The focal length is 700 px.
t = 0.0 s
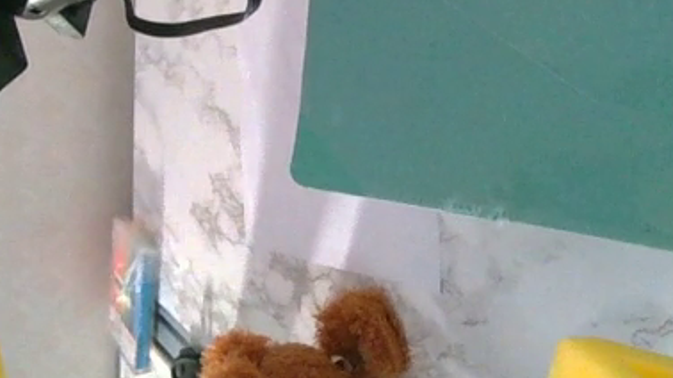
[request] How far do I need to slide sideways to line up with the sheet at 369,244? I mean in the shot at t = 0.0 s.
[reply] Right: 5.1 cm
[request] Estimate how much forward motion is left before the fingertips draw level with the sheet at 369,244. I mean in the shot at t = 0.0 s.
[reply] 25.2 cm
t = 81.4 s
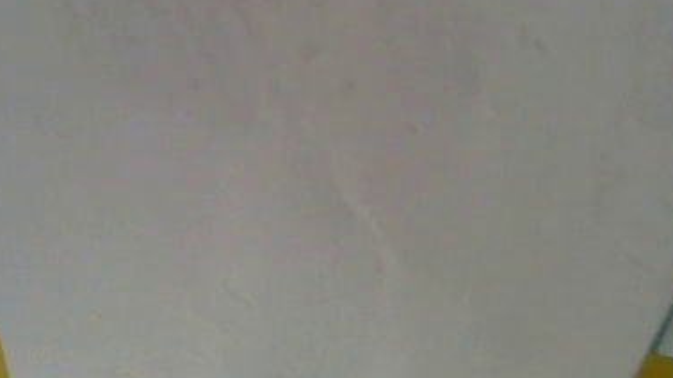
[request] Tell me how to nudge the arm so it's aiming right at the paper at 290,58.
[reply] Right: 0.2 cm, then up: 2.2 cm
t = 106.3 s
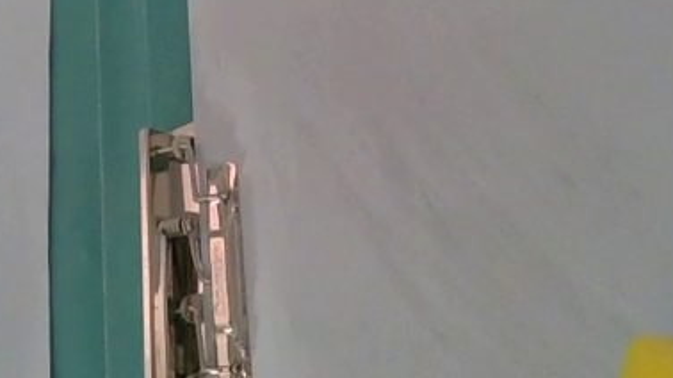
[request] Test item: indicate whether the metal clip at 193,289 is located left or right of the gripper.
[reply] Left
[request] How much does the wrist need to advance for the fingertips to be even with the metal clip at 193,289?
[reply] 9.8 cm
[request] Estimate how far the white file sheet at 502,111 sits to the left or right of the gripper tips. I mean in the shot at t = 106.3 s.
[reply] Right: 6.1 cm
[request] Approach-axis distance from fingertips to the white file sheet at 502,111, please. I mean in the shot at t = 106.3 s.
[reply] 10.3 cm
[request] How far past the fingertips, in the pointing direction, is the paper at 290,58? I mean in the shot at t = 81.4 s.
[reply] 5.8 cm
